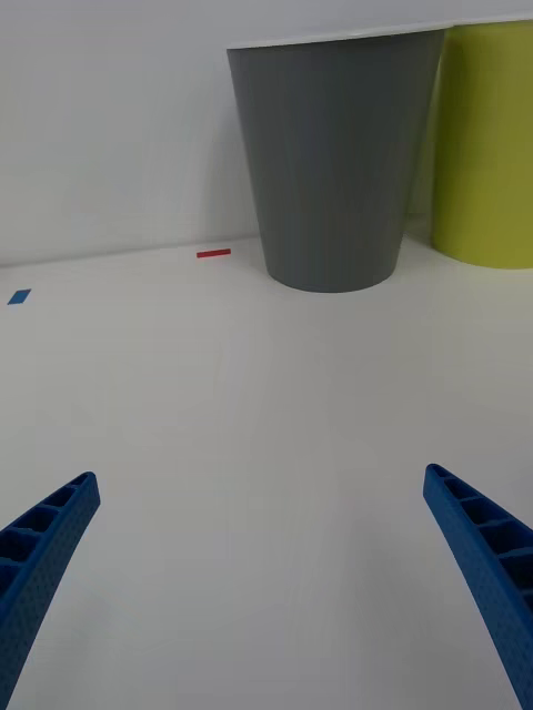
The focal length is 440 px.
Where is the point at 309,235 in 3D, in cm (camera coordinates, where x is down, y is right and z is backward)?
(-12.2, 4.5, -43.8)

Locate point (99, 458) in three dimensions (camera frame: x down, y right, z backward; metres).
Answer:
(0.071, -0.116, -0.305)

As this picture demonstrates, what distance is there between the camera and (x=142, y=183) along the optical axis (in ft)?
1.820

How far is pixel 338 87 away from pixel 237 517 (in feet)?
1.084

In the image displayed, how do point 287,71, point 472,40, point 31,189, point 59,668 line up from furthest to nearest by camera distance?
point 31,189
point 472,40
point 287,71
point 59,668

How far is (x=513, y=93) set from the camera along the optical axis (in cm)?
39.1

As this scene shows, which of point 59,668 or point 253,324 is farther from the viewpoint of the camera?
point 253,324

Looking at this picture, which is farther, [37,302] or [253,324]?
[37,302]

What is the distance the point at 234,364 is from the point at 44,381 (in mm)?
169

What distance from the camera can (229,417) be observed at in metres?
0.330

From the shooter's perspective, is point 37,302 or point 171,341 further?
point 37,302

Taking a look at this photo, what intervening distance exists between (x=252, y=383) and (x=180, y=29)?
39.7 cm

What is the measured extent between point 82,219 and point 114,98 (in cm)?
15.5

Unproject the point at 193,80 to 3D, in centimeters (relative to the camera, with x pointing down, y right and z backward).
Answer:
(-31.6, -8.1, -49.3)

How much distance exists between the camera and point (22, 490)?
0.288 m

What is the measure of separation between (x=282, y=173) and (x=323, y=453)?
0.264m

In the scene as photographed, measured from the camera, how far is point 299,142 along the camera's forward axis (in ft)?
1.253

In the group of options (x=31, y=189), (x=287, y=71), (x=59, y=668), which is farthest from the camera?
(x=31, y=189)

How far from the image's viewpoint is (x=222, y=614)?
0.217m

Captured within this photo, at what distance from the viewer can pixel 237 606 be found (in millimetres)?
219

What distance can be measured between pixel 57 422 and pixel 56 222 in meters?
0.345

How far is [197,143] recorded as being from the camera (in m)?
0.534

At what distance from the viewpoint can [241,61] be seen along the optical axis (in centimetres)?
36.7
